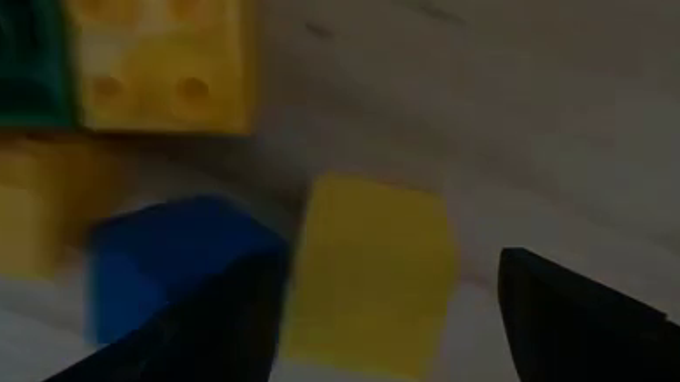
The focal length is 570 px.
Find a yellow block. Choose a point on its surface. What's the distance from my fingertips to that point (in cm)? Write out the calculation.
Where the fingertips would meet: pixel (396, 268), depth ≈ 10.9 cm
Yellow block: pixel (375, 253), depth ≈ 10.0 cm
Ahead = object depth − fingertip depth = 10.0 − 10.9 = -0.9 cm
Right of the fingertips ≈ -0.4 cm
Down from the fingertips ≈ -0.4 cm
Total distance = √(ahead² + right² + down²) = √((-0.9)² + (-0.4)² + (-0.4)²) = 1.1 cm
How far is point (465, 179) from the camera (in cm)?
12.8
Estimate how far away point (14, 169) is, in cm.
10.1
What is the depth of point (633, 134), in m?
0.122
